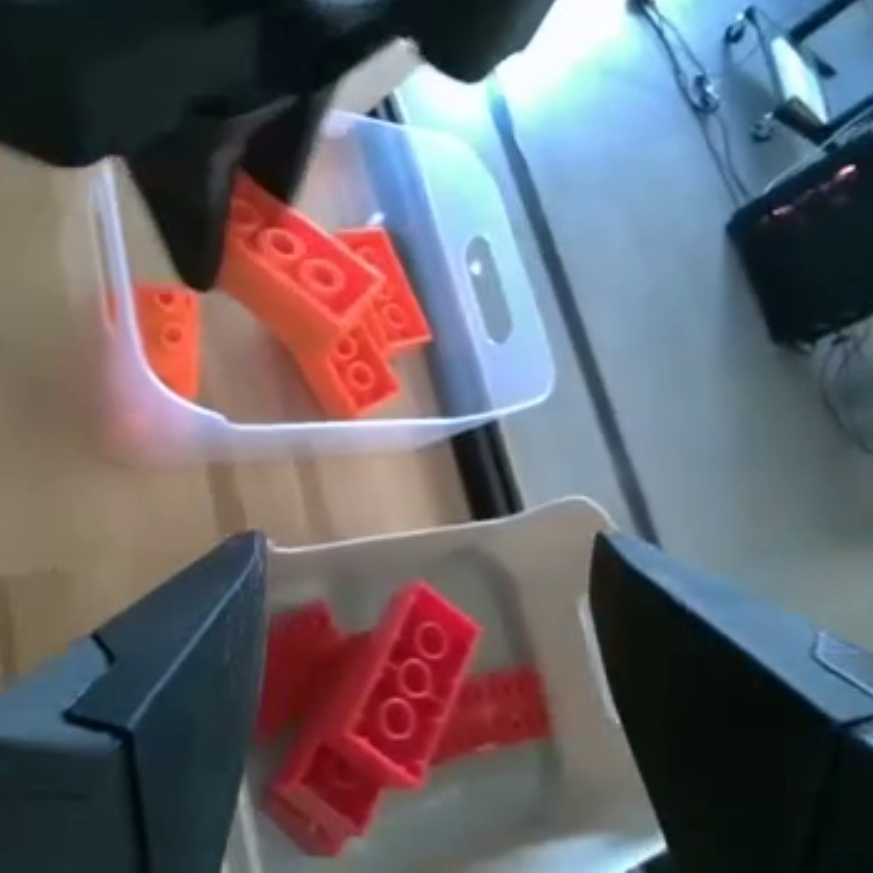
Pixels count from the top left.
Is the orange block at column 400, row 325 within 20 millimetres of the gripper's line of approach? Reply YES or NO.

NO.

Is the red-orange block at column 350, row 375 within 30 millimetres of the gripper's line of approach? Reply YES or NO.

NO.

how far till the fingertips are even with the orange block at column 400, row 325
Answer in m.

0.301 metres.

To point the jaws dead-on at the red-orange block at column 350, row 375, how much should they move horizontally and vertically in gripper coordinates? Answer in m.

Left 0.017 metres, down 0.055 metres.

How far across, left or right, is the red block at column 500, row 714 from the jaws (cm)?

Right 4.9 centimetres.

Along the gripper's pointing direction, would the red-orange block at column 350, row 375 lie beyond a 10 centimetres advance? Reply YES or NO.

YES.

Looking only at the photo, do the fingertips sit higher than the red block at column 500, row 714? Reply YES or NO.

YES.

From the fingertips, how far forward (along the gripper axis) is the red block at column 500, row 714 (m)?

0.193 metres.

